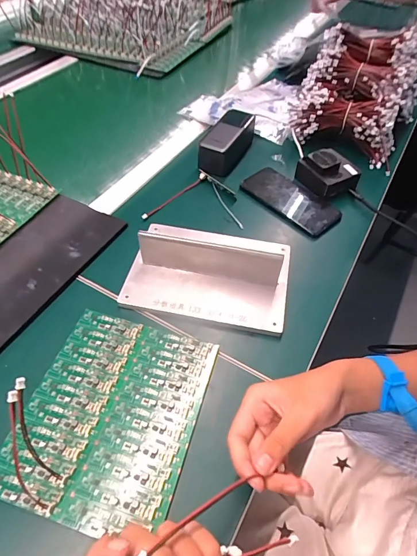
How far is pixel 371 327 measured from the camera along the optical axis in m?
1.390

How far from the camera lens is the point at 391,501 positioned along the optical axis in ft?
1.291

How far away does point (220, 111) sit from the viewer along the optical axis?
2.235 ft

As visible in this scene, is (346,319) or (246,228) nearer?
(246,228)

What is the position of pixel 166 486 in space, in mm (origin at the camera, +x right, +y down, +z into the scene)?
(-37, 186, 317)

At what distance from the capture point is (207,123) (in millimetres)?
680

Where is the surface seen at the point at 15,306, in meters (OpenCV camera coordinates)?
(-0.231, 0.034, 0.427)

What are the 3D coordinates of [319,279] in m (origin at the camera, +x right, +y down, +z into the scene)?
(0.150, 0.002, 0.483)

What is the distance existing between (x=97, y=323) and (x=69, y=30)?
2.826ft

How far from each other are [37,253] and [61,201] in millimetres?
109

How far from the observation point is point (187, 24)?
38.19 inches

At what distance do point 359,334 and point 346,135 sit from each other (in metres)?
0.965

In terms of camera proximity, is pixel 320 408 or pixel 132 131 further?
pixel 132 131

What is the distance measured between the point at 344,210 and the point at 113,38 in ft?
2.421

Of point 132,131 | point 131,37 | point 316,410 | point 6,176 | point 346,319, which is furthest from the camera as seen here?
point 346,319

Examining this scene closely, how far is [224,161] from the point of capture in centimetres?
58.3

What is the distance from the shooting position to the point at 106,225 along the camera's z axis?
50.8cm

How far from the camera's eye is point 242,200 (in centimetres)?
55.2

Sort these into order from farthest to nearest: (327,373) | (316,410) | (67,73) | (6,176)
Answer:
(67,73)
(6,176)
(327,373)
(316,410)

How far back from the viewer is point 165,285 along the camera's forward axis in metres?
0.444

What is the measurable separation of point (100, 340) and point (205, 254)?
6.17 inches

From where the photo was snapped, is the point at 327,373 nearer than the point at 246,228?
Yes

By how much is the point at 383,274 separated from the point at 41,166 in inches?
47.91
